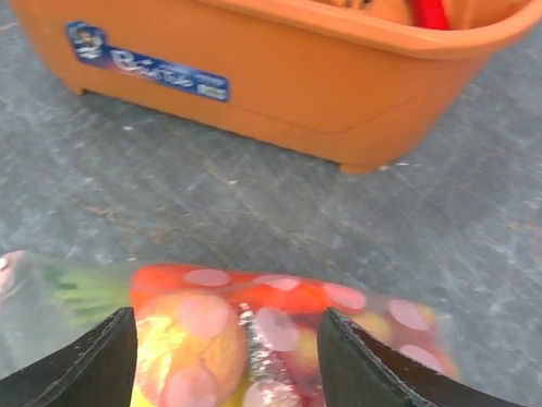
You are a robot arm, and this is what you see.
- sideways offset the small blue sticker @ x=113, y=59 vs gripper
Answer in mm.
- The lateral offset of the small blue sticker @ x=113, y=59 from the gripper fingertips is 83 mm left.
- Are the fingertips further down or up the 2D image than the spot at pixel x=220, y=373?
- The fingertips are further up in the 2D image.
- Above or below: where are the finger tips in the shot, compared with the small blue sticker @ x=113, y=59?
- The finger tips appear below the small blue sticker @ x=113, y=59 in the shot.
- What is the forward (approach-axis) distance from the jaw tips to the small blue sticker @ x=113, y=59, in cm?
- Projected onto the approach axis, the distance from the fingertips to the small blue sticker @ x=113, y=59 comes to 24.5 cm.
